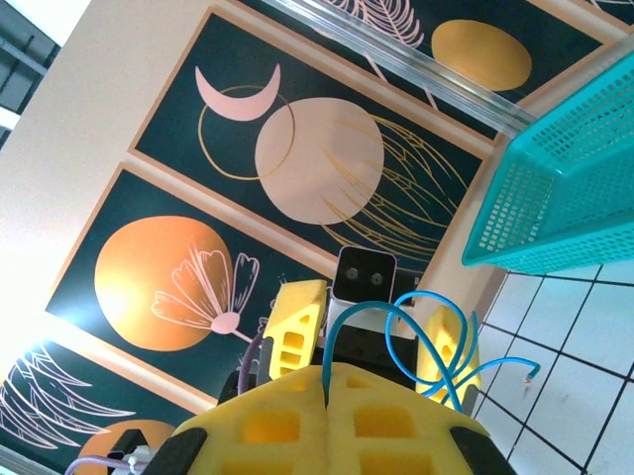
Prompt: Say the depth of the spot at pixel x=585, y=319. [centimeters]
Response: around 47.2 cm

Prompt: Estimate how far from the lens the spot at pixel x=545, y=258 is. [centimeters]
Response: around 51.7 cm

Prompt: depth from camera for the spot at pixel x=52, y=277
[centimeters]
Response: around 73.6 cm

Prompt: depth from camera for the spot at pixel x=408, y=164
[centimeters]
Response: around 77.4 cm

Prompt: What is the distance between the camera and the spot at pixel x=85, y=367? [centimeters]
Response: around 74.1 cm

